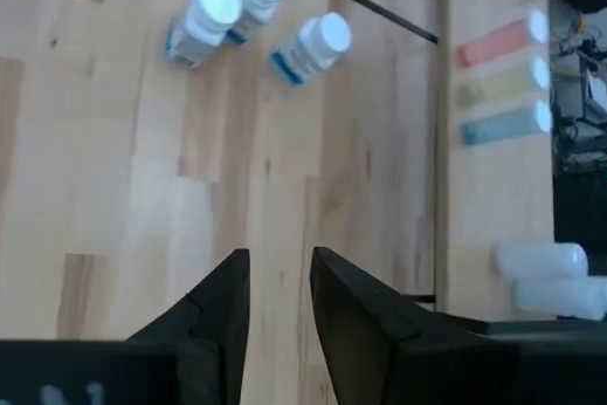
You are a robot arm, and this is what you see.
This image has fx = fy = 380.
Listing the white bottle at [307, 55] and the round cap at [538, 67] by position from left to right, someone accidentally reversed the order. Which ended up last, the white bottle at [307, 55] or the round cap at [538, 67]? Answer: The white bottle.
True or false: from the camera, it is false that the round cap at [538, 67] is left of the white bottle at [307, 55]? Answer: True.
